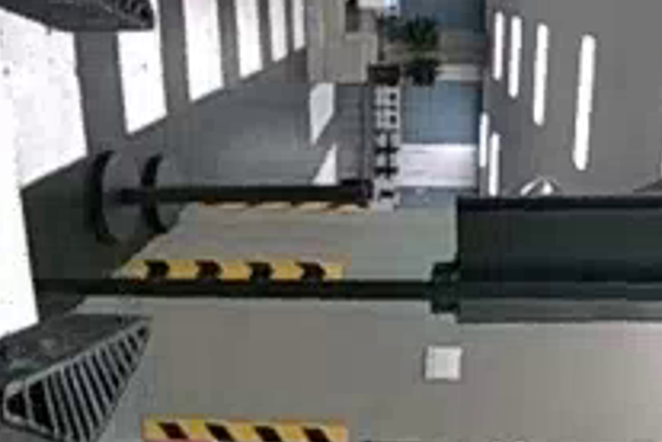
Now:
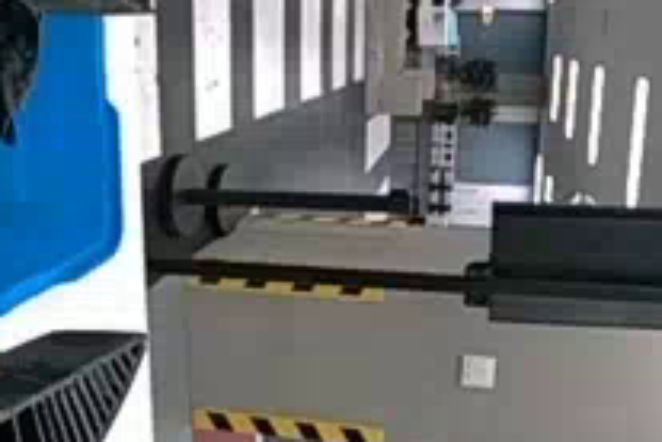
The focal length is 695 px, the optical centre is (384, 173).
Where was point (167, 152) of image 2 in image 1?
[95, 150]
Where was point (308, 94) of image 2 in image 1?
[247, 69]
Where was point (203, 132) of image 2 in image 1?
[134, 123]
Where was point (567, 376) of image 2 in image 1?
[534, 361]
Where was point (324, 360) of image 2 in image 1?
[280, 360]
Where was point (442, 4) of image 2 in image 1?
out of view
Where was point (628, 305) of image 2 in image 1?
[604, 301]
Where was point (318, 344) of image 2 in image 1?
[272, 344]
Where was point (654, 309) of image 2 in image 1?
[630, 303]
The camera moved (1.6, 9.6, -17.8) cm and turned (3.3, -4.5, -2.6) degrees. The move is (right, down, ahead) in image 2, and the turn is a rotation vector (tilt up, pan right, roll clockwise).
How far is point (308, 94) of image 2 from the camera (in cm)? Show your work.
In image 1: (247, 69)
Lens distortion: small
Corrected for the turn = (247, 69) rotated by (-3.3, 4.5, 2.6) degrees = (308, 106)
Shift in y = 106 - 94 = 12 px
Pixels from centre = 106 - 173 = -67 px
Depth = (focal length * move down - pixels from centre * move ahead) / shift = (695 * 9.6 - (-67) * (-17.8)) / 12 = (6672 - 1192.6) / 12 = 5479.4 / 12 = 456.6 cm
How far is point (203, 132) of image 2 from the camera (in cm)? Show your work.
In image 1: (134, 123)
Lens distortion: small
Corrected for the turn = (134, 123) rotated by (-3.3, 4.5, 2.6) degrees = (196, 154)
Shift in y = 154 - 132 = 22 px
Pixels from centre = 154 - 173 = -19 px
Depth = (focal length * move down - pixels from centre * move ahead) / shift = (695 * 9.6 - (-19) * (-17.8)) / 22 = (6672 - 338.2) / 22 = 6333.8 / 22 = 287.9 cm
